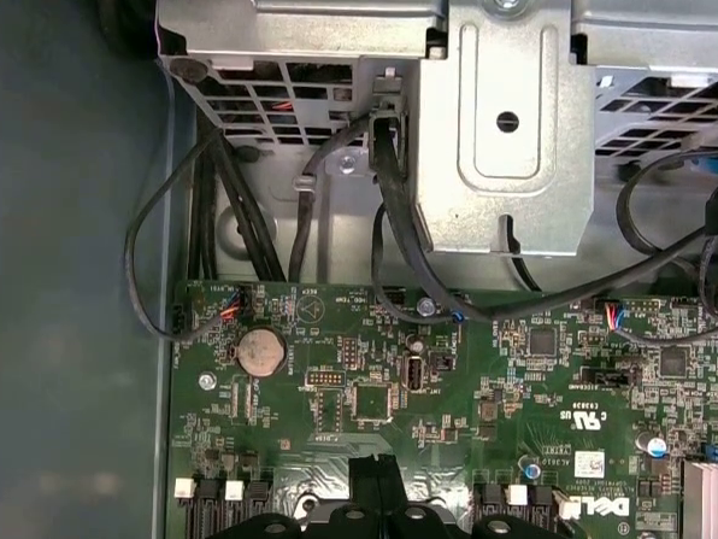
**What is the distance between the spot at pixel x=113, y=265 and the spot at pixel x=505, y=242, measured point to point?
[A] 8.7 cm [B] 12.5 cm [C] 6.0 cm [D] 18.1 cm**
[B] 12.5 cm

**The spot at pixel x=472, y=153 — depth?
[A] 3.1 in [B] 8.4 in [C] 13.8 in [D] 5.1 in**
[D] 5.1 in

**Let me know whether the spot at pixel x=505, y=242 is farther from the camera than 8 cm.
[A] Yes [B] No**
[A] Yes

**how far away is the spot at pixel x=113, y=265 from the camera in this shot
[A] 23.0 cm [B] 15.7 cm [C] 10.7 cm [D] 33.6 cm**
[B] 15.7 cm

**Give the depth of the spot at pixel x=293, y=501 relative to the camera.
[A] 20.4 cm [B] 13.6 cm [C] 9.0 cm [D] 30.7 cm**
[A] 20.4 cm

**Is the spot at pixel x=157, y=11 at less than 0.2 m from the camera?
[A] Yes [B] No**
[A] Yes

